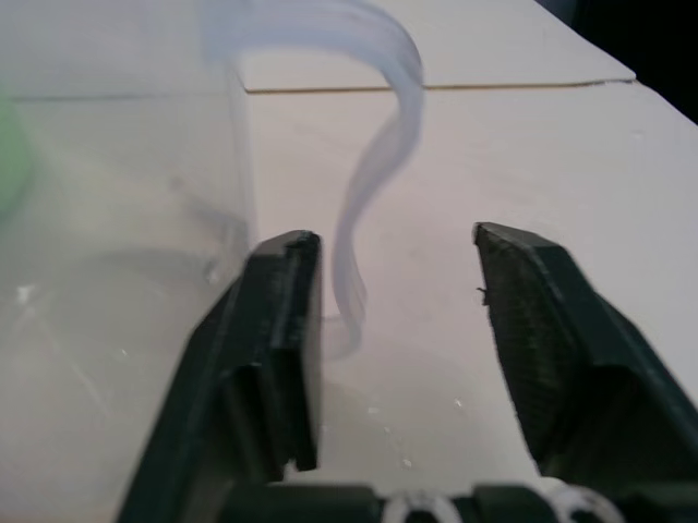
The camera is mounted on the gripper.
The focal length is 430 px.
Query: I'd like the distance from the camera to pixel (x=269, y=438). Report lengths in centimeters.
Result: 6.3 centimeters.
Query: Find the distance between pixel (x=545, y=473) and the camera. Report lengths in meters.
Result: 0.069 meters.
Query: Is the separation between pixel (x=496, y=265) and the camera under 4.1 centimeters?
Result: No.
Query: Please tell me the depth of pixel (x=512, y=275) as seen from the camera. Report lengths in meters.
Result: 0.077 meters.
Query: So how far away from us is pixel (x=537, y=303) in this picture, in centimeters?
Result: 6.7 centimeters.
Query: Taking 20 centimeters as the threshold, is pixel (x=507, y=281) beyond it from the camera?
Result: No.
